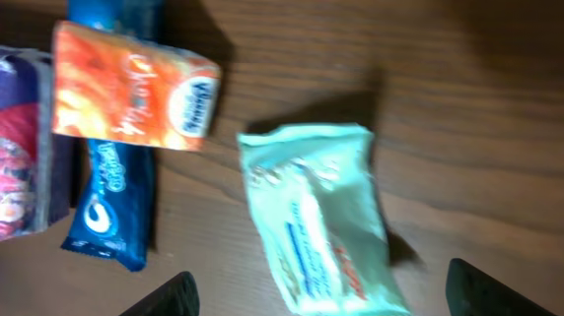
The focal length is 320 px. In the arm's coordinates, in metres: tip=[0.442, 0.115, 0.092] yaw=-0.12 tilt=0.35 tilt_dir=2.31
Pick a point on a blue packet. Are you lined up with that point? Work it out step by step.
Blue packet: pixel (108, 235)
Going straight down, the gripper lands at: (354, 211)
Offset right in the picture ≈ -0.164 m
Offset up in the picture ≈ -0.031 m
Picture right, in the arm's axes = (cos(yaw), sin(yaw)) = (cos(-0.12), sin(-0.12)) = (0.993, -0.120)
Picture up, in the arm's axes = (-sin(yaw), cos(yaw)) = (0.120, 0.993)
Move = offset right × picture right + offset up × picture up = -0.164 × (0.993, -0.120) + (-0.031) × (0.120, 0.993) = (-0.167, -0.011) m
Goal = tip + move = (0.442, 0.115) + (-0.167, -0.011) = (0.275, 0.104) m
Distance to move = √((-0.167)² + (-0.011)²) = 0.167 m
Lined up (within 0.02 m)? 0.167 ≥ 0.02, so no
